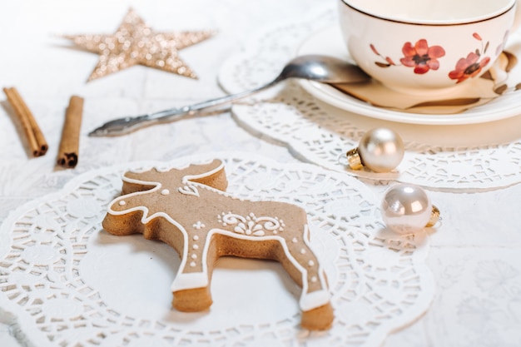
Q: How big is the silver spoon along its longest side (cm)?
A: 13.4cm.
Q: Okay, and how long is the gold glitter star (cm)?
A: 8.0cm.
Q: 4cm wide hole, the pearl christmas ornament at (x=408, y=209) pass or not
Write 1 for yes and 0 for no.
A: 1
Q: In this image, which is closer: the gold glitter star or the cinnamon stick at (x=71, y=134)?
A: The cinnamon stick.
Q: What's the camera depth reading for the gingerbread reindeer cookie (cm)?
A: 37.9cm.
